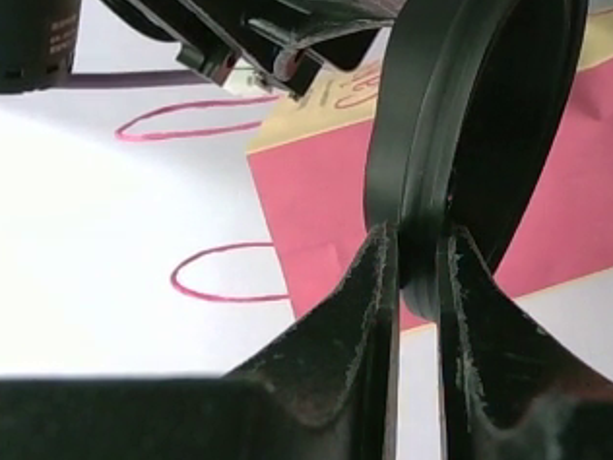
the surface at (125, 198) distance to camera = 83 centimeters
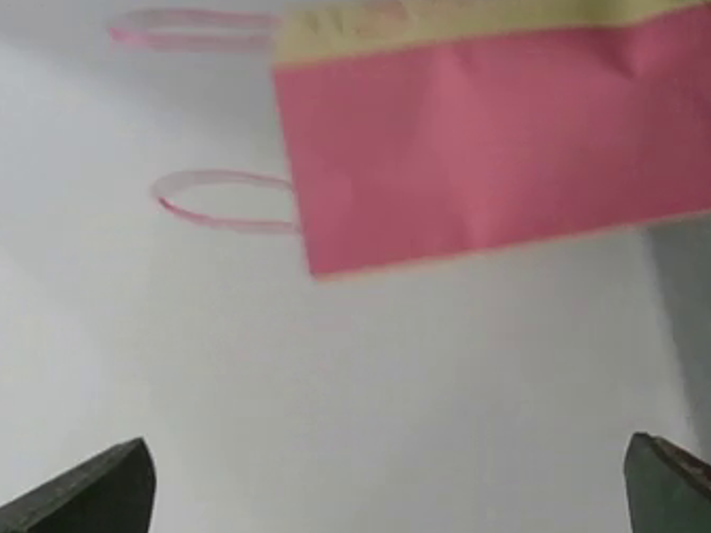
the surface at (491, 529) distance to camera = 69 centimeters
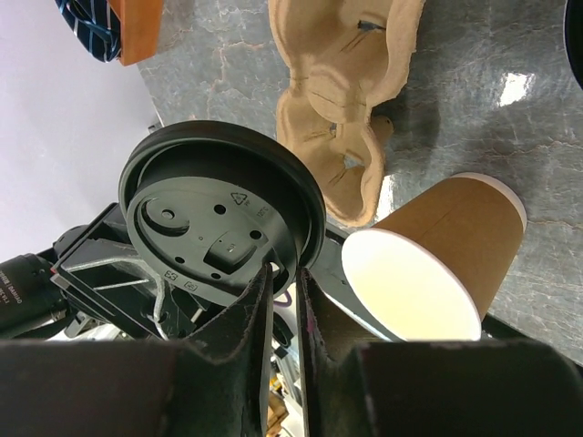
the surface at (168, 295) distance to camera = 21 centimeters
